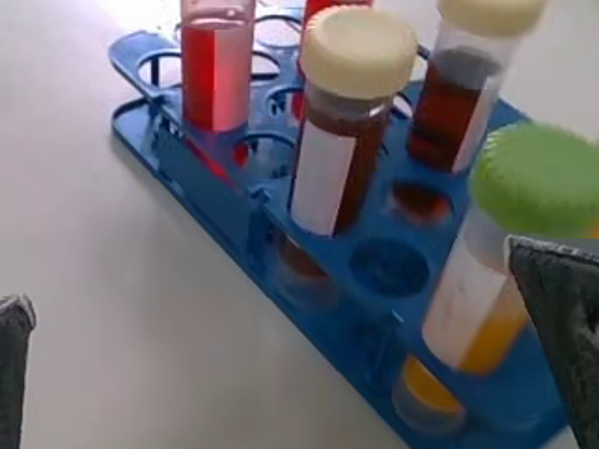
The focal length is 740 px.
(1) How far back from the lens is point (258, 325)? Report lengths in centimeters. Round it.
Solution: 29 cm
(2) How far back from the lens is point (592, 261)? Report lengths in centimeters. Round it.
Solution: 8 cm
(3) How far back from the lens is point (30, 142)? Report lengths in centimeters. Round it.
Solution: 34 cm
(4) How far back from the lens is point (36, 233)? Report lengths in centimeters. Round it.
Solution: 30 cm
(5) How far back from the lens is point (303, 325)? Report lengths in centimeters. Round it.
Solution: 28 cm
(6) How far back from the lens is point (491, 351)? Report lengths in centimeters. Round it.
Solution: 22 cm
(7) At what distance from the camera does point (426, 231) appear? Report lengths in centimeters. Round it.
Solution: 27 cm
